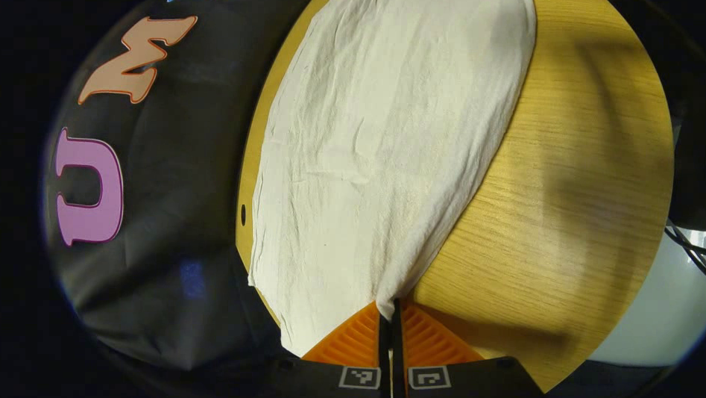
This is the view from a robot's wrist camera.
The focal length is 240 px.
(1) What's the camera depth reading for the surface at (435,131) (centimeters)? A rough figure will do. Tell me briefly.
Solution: Depth: 11 cm.
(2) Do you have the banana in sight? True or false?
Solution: False
